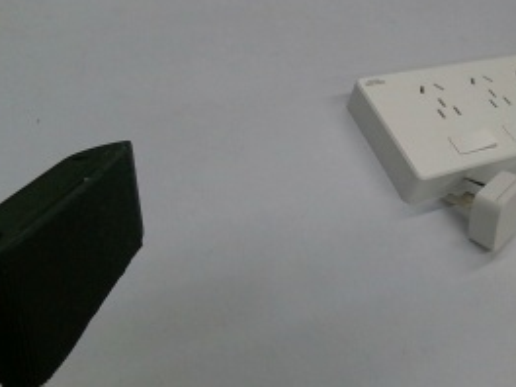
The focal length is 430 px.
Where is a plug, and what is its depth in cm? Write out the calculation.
Location: (503, 198)
Opposite edges: (485, 247), (509, 175)
Apparent span = sqrt((509 - 485)**2 + (247 - 175)**2) = 76 px
True span ~ 4.2 cm
Depth = focal length * true span / apparent span = 430 * 4.2 / 76 = 23.8 cm
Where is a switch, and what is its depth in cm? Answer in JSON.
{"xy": [473, 141], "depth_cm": 25.8}
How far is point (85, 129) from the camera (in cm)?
25.3
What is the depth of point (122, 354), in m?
0.183
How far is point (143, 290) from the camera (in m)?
0.201
